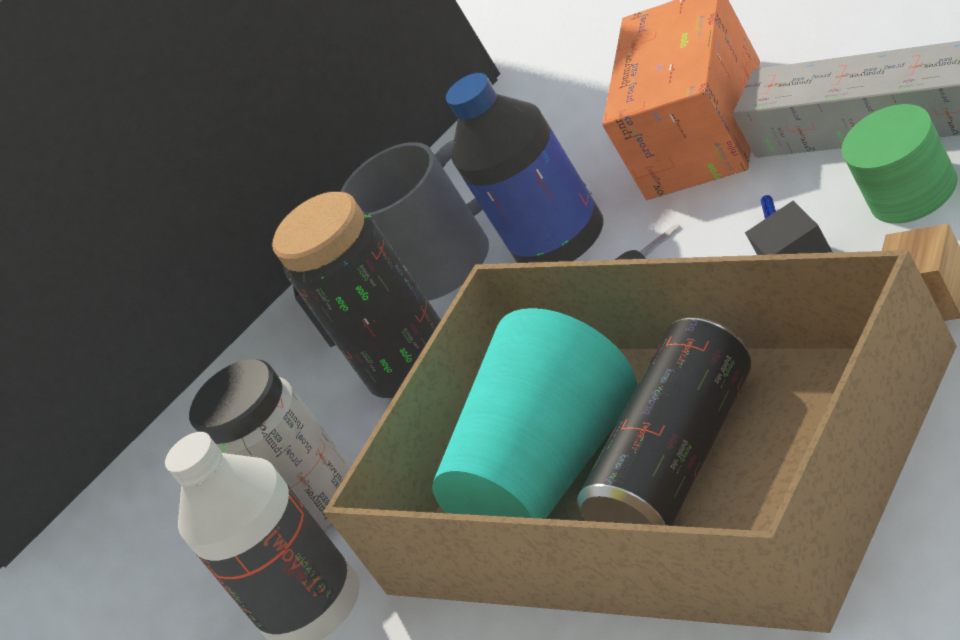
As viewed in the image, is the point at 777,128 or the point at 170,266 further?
the point at 170,266

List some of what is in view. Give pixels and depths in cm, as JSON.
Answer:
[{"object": "cup", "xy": [533, 416], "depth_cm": 128.7}, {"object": "mug", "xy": [423, 217], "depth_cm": 152.1}]

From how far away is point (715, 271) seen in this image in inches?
51.82

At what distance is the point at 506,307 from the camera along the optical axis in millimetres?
1437

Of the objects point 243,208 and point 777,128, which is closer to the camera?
point 777,128

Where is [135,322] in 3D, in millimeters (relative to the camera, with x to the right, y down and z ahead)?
(-238, 2, 1590)

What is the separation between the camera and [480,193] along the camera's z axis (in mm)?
1487

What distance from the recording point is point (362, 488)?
4.384 feet

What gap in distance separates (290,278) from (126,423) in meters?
0.23

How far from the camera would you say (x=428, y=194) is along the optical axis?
151.9 centimetres

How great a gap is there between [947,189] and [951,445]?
208mm

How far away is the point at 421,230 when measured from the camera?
152.5 cm

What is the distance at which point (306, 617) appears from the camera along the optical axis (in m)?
1.35

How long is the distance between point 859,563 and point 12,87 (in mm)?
647

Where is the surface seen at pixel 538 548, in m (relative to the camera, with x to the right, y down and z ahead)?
(0.031, 0.123, 1.237)

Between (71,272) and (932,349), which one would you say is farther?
(71,272)

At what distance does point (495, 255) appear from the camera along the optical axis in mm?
1561

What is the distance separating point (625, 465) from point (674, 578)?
81 mm
